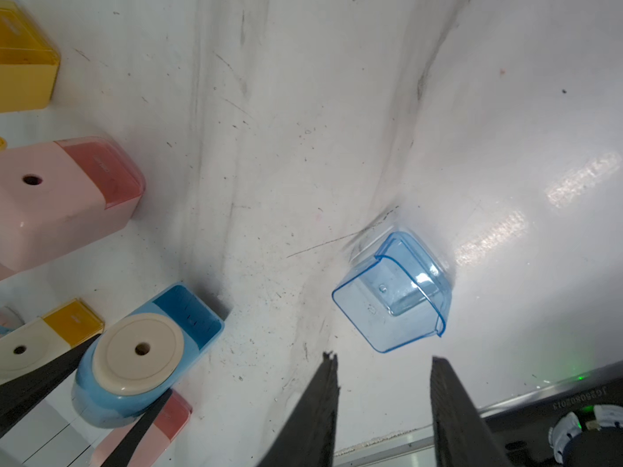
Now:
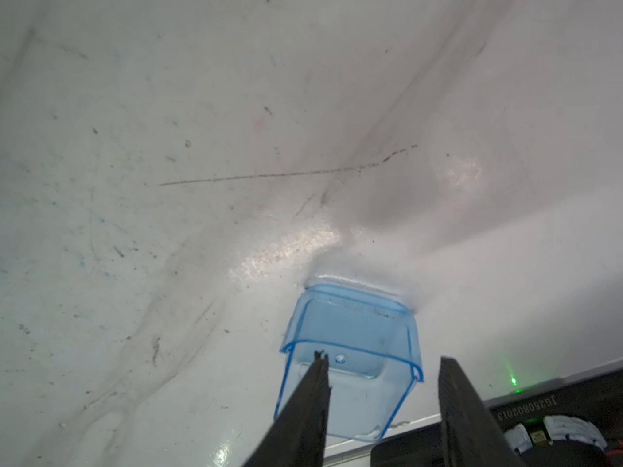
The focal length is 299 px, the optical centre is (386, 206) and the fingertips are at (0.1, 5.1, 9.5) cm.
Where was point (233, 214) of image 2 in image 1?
[320, 266]
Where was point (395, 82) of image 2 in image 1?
[373, 177]
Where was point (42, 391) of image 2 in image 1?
[264, 377]
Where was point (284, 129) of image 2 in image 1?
[330, 216]
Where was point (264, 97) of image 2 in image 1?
[316, 203]
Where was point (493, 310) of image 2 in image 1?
[503, 307]
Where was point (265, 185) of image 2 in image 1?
[330, 247]
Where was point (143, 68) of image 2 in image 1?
[269, 205]
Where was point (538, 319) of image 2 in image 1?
[549, 312]
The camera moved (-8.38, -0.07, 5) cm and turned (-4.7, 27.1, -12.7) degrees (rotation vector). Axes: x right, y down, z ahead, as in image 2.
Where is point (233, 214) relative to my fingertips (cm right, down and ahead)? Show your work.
In image 1: (320, 266)
Lens distortion: small
Without the rotation = (320, 266) rotated by (4.7, -27.1, 12.7) degrees = (129, 215)
Parallax in x = 129 - 233 = -104 px
Pixels from centre = 129 - 386 = -257 px
Depth = (focal length * move right - pixels from centre * move ahead) / parallax = (299 * (-8.38) - (-257) * 5) / (-104) = (-2505.62 - (-1285)) / (-104) = -1220.62 / (-104) = 11.7 cm
Right of the camera = (x - centre x) * depth / focal length = (233 - 386) * 11.7 / 299 = -6.0 cm
Down from the camera = (y - centre y) * depth / focal length = (214 - 206) * 11.7 / 299 = 0.3 cm
From the fingertips = (right, down, depth) - fingertips = (-6.0, 0.3, 11.7) - (0.1, 5.1, 9.5) = (-6.1, -4.8, 2.2) cm
Between the fingers? no
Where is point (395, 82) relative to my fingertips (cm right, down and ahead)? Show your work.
In image 1: (373, 177)
Lens distortion: small
Without the rotation = (373, 177) rotated by (4.7, -27.1, 12.7) degrees = (228, 126)
Parallax in x = 228 - 395 = -167 px
Pixels from centre = 228 - 386 = -158 px
Depth = (focal length * move right - pixels from centre * move ahead) / parallax = (299 * (-8.38) - (-158) * 5) / (-167) = (-2505.62 - (-790)) / (-167) = -1715.62 / (-167) = 10.3 cm
Right of the camera ≈ 0.3 cm
Down from the camera ≈ -4.0 cm
From the fingertips = (right, down, depth) - fingertips = (0.3, -4.0, 10.3) - (0.1, 5.1, 9.5) = (0.2, -9.1, 0.8) cm
Between the fingers? no
